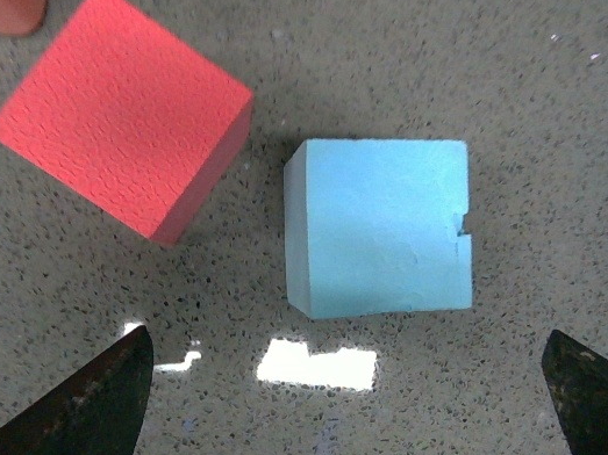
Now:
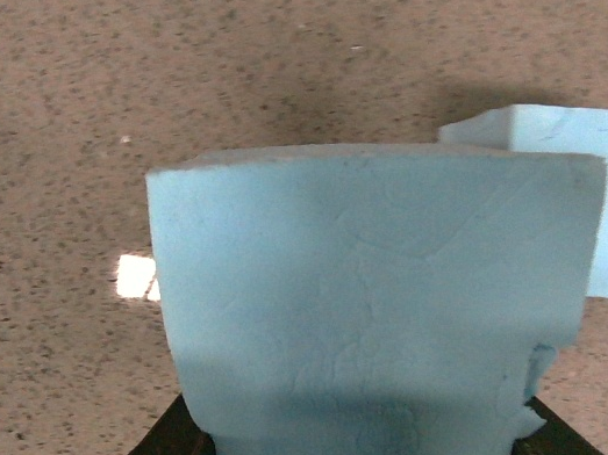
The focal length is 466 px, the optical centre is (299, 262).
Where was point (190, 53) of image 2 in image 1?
[478, 59]
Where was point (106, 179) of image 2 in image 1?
hidden
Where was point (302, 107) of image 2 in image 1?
[559, 100]
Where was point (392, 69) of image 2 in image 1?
out of view
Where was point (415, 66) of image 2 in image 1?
out of view
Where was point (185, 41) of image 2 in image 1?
[474, 49]
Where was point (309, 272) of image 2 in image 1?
out of view
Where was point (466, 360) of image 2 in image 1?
moved
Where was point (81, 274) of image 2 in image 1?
hidden
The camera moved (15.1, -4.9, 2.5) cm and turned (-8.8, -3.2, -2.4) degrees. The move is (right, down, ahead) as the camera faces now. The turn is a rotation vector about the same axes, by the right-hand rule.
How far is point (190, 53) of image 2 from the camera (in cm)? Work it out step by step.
Same point in image 1: (478, 59)
Lens distortion: small
Corrected for the turn = (478, 59) rotated by (8.8, 3.2, 2.4) degrees = (536, -30)
Shift in x = 536 − 190 = 346 px
Pixels from centre = 536 − 299 = 237 px
Depth = (focal length × move right − pixels from centre × move ahead) ÷ shift = (466 × 15.1 − 237 × 2.5) ÷ 346 = (7036.6 − 592.5) ÷ 346 = 6444.1 ÷ 346 = 18.6 cm
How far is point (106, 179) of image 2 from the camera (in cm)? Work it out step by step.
Same point in image 1: hidden, so can't triangulate
Depth ≈ 18.5 cm
